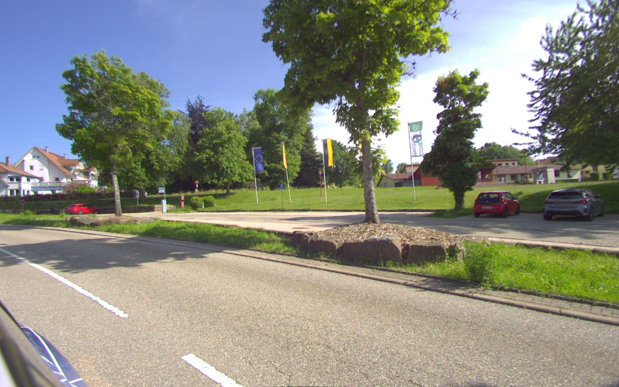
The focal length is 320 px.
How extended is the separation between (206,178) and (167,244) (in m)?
38.6

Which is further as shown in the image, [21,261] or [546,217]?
[546,217]

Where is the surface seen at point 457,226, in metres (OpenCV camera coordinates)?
(6.85, 1.50, 14.40)

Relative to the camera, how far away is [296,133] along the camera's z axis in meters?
70.3

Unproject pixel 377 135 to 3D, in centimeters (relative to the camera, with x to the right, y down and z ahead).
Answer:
(205, -154, 905)

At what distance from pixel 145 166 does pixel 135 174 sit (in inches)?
90.7

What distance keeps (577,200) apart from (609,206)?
6.17 m

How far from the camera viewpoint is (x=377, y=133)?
8.99 m

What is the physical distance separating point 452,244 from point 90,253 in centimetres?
933

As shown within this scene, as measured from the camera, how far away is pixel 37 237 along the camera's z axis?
521 inches

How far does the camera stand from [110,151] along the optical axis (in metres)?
17.1

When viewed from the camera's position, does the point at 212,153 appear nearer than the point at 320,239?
No

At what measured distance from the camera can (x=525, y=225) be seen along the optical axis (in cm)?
1376

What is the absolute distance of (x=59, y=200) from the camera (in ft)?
198

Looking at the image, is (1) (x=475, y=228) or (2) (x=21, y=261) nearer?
(2) (x=21, y=261)

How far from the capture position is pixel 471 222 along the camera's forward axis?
53.0 feet

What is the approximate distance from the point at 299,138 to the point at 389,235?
70682 mm

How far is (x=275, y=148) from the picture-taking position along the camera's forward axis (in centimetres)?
6682

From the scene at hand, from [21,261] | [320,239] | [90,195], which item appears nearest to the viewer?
[320,239]

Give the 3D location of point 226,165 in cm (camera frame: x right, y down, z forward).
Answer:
(-1166, -398, 4823)

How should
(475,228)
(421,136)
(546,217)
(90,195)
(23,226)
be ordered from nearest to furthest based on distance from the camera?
1. (475,228)
2. (546,217)
3. (23,226)
4. (421,136)
5. (90,195)

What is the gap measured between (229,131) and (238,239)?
149 ft

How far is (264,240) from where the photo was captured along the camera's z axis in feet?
31.4
